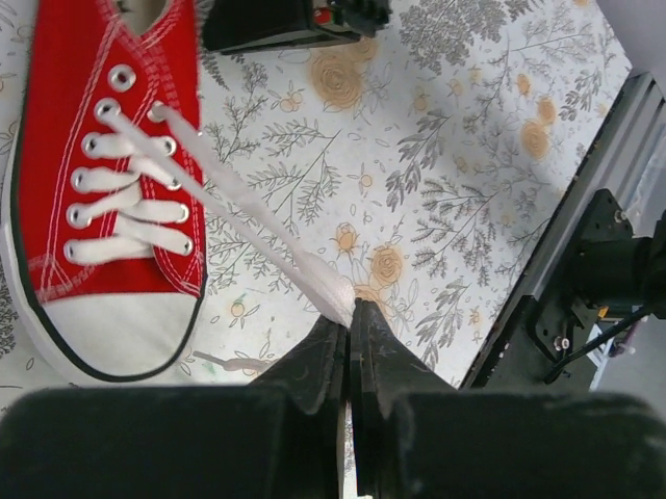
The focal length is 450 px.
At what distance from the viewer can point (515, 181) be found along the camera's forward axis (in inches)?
16.22

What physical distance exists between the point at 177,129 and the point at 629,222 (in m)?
0.486

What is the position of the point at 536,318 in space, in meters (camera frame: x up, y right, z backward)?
(-0.062, 0.184, -0.391)

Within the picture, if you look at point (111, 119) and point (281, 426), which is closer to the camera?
point (281, 426)

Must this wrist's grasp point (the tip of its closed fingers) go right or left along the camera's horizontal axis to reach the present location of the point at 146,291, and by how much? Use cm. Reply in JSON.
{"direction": "left", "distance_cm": 9.9}

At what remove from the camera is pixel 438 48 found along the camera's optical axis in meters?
0.382

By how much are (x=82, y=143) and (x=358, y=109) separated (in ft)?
0.640

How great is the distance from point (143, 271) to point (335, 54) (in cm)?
21.2

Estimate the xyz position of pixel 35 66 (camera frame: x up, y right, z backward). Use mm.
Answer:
(84, -135, -212)

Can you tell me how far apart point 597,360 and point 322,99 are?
37.3cm

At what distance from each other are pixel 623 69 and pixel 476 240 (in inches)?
13.82

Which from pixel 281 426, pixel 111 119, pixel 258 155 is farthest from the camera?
pixel 258 155

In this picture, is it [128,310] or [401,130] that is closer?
[128,310]

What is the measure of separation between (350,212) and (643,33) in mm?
484

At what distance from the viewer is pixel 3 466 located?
0.031m

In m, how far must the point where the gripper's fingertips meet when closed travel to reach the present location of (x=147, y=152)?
0.123

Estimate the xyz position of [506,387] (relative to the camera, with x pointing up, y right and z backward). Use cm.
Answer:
(-11.8, 14.9, -37.3)

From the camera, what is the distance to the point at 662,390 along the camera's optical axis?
0.490 meters

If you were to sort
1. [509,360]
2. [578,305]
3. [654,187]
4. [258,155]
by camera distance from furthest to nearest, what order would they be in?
[654,187], [578,305], [509,360], [258,155]

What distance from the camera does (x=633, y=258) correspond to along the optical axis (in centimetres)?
37.2

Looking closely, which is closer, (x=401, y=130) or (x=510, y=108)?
(x=401, y=130)

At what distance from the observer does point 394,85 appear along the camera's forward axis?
1.166 ft

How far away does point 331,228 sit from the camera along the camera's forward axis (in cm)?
31.5

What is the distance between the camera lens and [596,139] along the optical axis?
1.592 feet

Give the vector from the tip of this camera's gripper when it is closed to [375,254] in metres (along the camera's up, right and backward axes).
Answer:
(0.017, 0.024, -0.181)

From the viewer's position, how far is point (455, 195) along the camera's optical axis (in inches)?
14.72

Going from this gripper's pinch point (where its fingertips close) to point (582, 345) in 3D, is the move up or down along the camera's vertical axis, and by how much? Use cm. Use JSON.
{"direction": "down", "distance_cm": 7.1}
